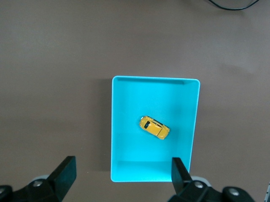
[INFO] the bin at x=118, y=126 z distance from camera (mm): 564
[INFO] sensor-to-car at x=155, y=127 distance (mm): 538
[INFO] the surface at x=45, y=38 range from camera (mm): 494
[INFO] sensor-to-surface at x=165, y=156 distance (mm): 597
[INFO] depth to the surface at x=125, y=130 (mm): 569
